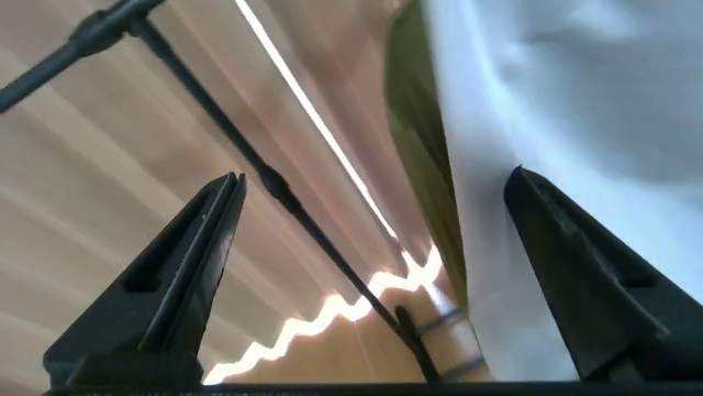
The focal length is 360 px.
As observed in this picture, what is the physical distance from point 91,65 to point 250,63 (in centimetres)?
28.8

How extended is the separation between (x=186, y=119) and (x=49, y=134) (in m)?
0.26

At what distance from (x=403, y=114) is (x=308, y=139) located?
40.9 centimetres

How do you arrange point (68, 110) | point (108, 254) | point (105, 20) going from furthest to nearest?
point (108, 254) > point (68, 110) > point (105, 20)

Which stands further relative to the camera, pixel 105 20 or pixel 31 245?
pixel 31 245

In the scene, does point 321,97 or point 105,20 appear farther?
point 321,97

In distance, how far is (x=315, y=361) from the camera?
4.084ft

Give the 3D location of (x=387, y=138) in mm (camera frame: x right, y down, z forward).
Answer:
(108, -162, 951)

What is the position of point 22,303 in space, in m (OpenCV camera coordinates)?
(-0.840, 0.271, 0.912)

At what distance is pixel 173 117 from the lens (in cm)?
75.9

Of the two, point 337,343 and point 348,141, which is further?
point 337,343

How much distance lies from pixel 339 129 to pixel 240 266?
0.51 metres

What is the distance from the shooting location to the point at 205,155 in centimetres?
82.9

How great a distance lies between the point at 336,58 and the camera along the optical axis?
78.9 cm

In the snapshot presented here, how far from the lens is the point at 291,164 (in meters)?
0.91

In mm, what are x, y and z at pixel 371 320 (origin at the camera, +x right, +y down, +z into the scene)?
(88, 428, 1248)

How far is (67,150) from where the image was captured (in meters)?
0.73

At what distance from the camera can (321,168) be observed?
3.104ft

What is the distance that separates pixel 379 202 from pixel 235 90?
521 millimetres

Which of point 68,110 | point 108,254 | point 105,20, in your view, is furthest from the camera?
point 108,254

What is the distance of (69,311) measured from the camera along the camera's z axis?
97.1cm

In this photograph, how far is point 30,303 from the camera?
919 mm

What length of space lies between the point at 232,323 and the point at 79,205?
60.5 centimetres
